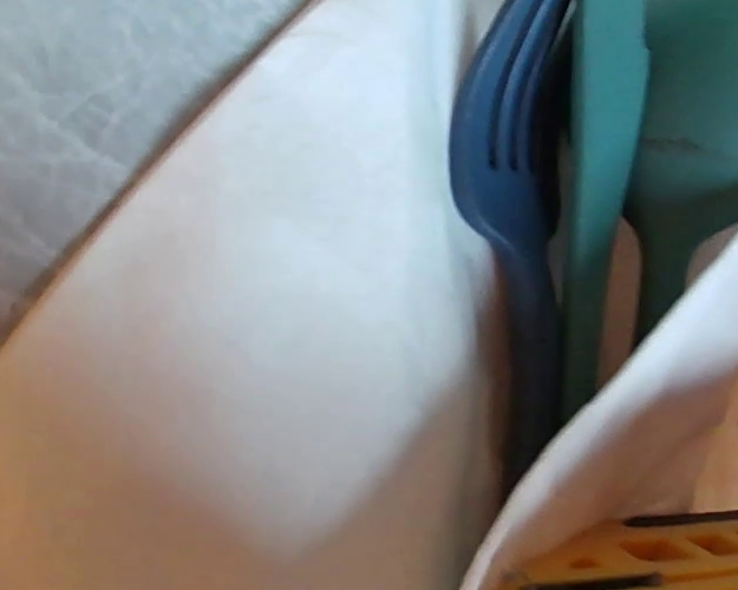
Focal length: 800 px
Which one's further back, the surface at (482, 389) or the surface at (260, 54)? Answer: surface at (482, 389)
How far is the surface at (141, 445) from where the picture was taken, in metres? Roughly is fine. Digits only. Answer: 0.08
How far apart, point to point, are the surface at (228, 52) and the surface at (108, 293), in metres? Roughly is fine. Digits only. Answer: 0.03
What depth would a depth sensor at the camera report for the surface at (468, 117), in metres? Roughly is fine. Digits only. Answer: 0.10
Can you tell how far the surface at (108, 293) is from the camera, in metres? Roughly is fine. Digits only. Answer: 0.08
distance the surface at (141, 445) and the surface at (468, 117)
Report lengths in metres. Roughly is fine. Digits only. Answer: 0.06
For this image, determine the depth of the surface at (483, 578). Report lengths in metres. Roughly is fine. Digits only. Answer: 0.10
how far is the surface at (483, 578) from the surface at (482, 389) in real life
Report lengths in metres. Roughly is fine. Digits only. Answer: 0.03
